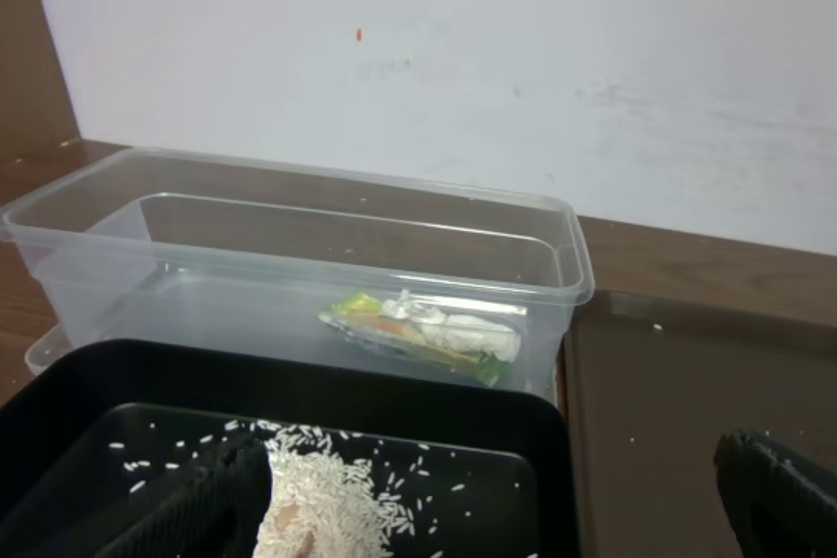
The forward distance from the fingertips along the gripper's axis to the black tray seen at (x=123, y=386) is 16.0 cm.
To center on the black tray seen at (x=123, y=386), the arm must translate left.
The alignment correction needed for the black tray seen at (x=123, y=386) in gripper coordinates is 21.1 cm left and 11.0 cm down.
